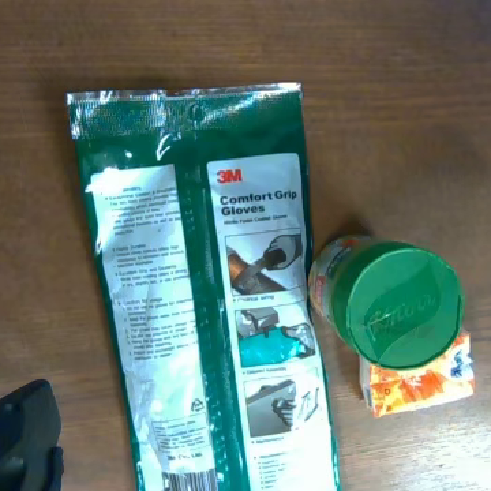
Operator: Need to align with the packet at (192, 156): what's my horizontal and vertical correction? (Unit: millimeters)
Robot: 55 mm to the left, then 2 mm up
